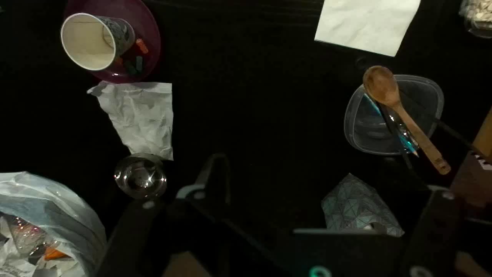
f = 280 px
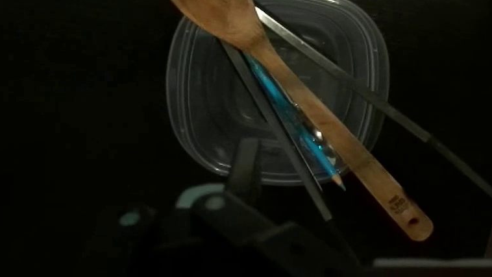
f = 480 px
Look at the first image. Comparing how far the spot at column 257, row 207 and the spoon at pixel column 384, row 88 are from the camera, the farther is the spot at column 257, row 207.
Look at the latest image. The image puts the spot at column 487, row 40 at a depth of 0.421 m.
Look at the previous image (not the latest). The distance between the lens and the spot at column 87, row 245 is 0.655 m.
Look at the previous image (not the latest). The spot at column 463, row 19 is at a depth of 0.520 m.
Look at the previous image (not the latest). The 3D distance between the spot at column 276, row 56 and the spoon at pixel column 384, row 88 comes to 0.214 m.
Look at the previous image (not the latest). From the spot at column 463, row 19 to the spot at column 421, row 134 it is 0.223 m.
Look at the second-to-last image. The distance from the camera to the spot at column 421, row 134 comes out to 0.523 m.
